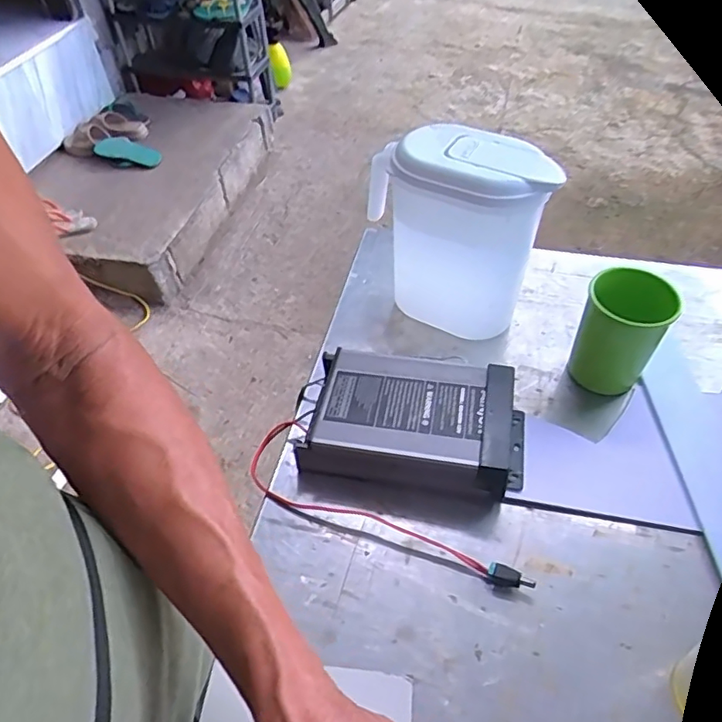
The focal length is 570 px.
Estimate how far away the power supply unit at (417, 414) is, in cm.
50.1
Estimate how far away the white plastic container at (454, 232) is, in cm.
55.1
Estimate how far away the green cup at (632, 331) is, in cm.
52.4
